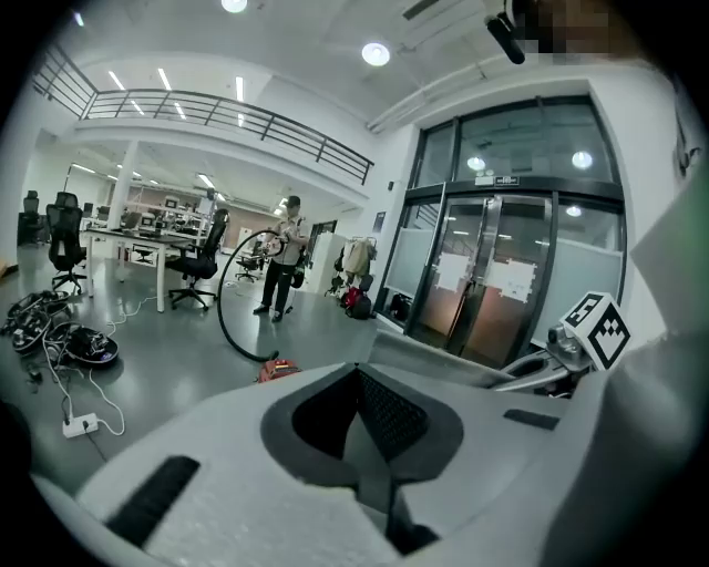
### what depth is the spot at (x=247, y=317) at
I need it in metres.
Around 1.868 m.

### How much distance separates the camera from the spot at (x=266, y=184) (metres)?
It's roughly 3.842 m from the lens.

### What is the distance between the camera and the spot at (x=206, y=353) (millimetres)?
Depth: 1041 mm.

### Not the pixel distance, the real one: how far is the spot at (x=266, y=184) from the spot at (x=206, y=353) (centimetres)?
Somewhere around 444.6 cm.

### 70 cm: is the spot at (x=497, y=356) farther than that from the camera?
yes

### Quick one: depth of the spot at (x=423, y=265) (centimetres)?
It's 284.0 cm away.

